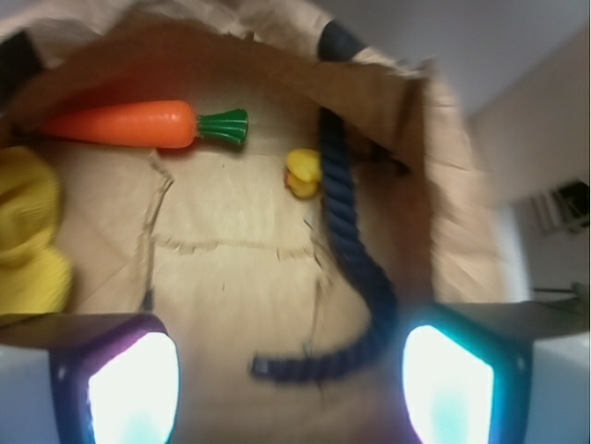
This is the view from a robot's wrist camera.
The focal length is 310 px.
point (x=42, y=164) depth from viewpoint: 16 cm
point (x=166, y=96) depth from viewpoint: 18 cm
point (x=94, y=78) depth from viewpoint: 15 cm
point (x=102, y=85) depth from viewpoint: 16 cm
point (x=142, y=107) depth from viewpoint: 18 cm
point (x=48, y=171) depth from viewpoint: 16 cm
